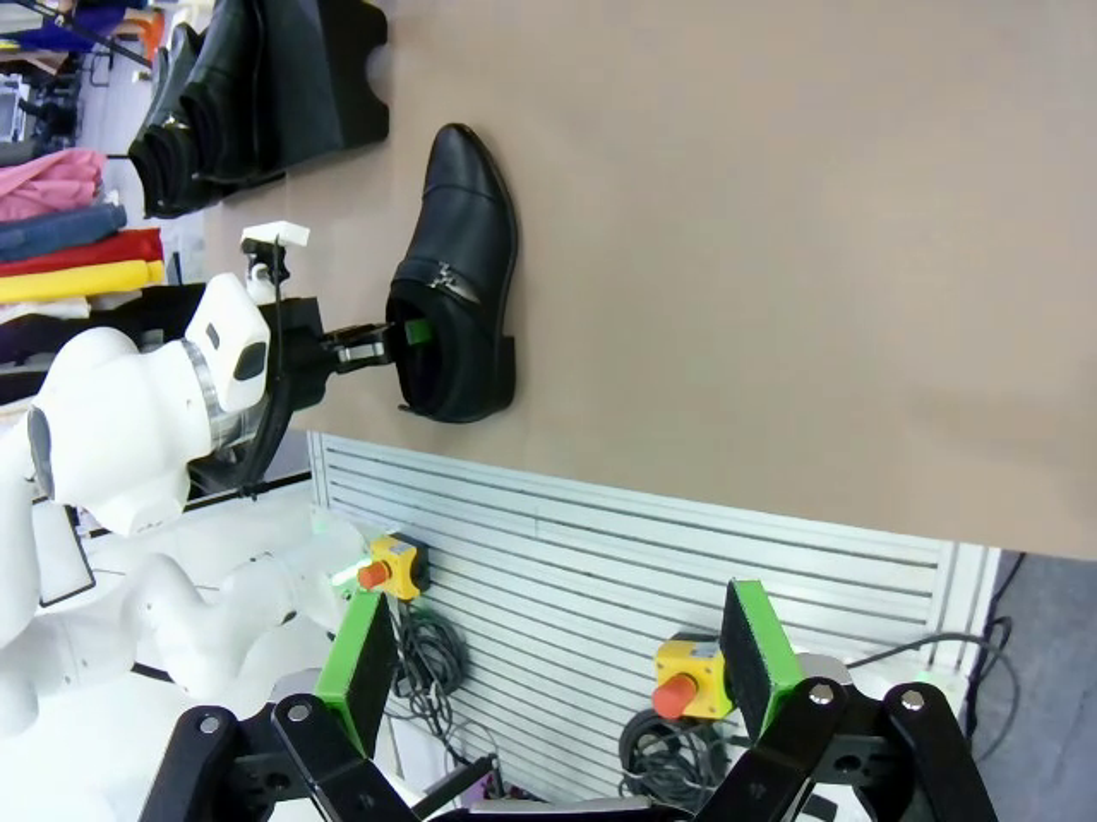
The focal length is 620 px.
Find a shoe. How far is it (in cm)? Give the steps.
Position in the image: (451, 283)
Edge pixels: (396, 271), (510, 274)
Size in pixels = sqrt((510 - 396)^2 + (274 - 271)^2) = 114 px
True size ≈ 9.9 cm
Depth = focal length * true size / size in pixels = 620 * 9.9 / 114 = 53.8 cm
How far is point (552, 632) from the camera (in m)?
0.801
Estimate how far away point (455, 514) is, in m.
0.872
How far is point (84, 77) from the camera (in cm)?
427.5
